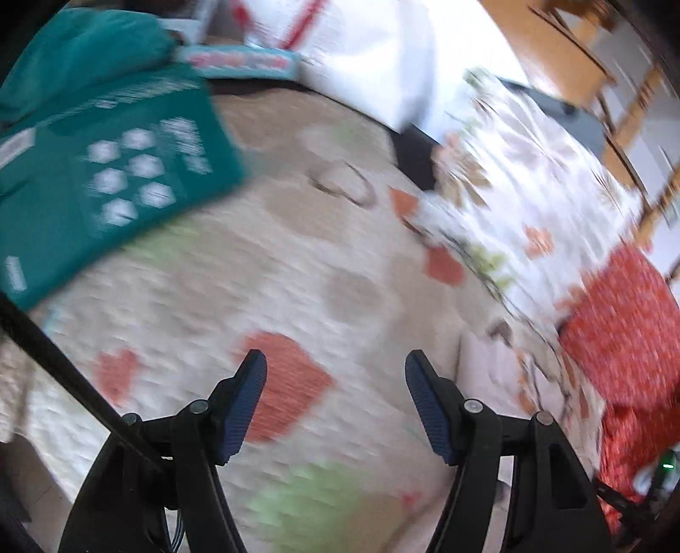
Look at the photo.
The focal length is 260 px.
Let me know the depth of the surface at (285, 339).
Its depth is about 21.3 cm.
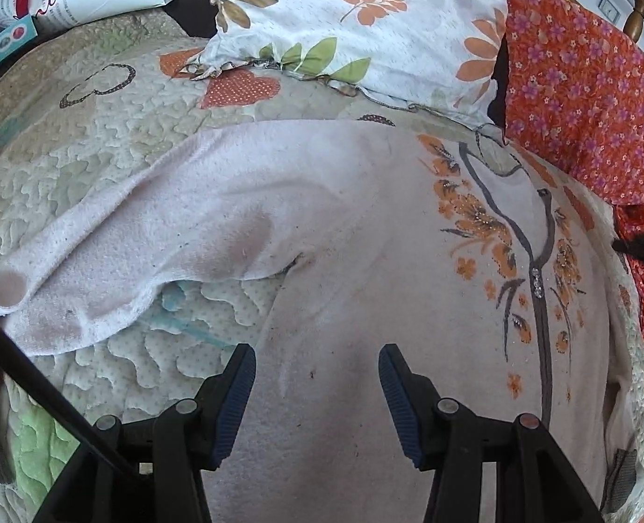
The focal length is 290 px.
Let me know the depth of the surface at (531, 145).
Its depth is about 41.7 cm.
